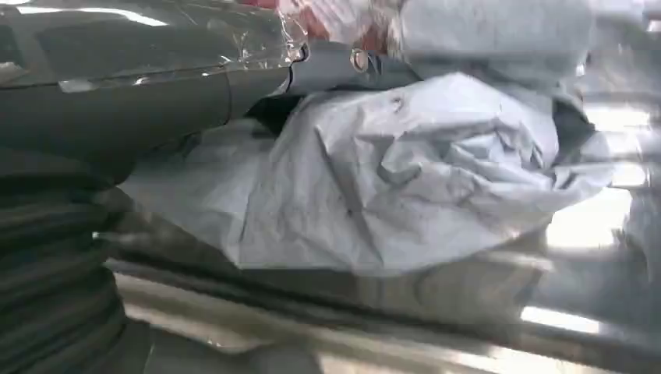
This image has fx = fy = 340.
> From this vantage point, how far off is the point at (524, 319)?
A) 5.0 in B) 10.0 in
A)
> Report the point-to-point distance between the point at (606, 330) and the point at (592, 321).
0.2 in.
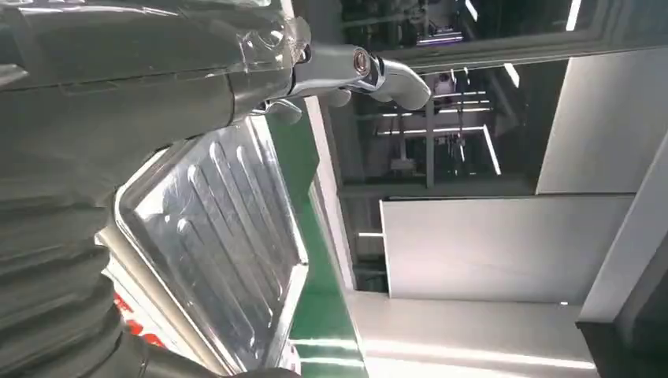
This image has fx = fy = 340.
> From this vantage point, how far off is the point at (212, 141)?
A) 7.2 in B) 12.6 in
B)
> Report the point-to-point distance between the point at (212, 141) and the point at (127, 199).
A) 4.6 in B) 2.5 in
A)
